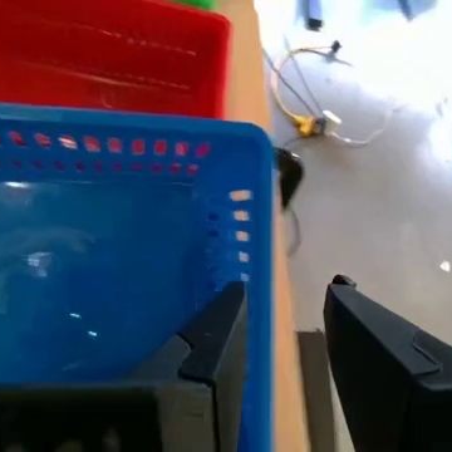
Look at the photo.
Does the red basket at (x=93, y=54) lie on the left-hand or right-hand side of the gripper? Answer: Left
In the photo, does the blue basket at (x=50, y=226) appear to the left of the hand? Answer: Yes
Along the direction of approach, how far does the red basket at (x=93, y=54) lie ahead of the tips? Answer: 18.7 cm
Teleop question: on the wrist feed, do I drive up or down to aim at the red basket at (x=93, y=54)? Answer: Up
